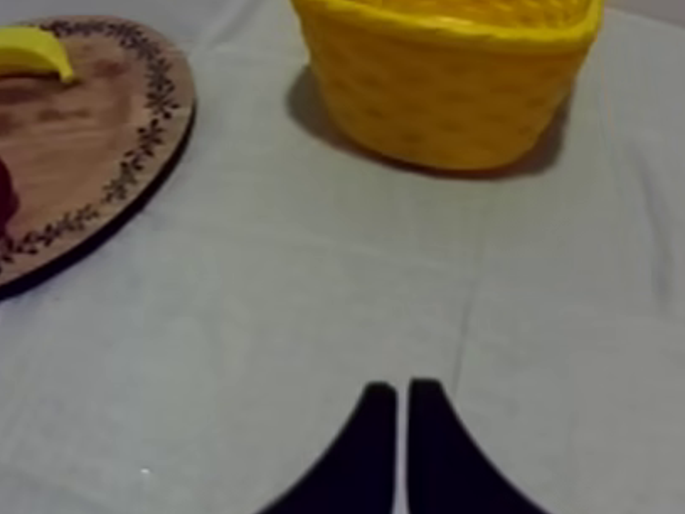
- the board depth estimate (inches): 16.4
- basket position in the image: (450, 61)
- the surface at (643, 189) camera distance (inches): 15.2
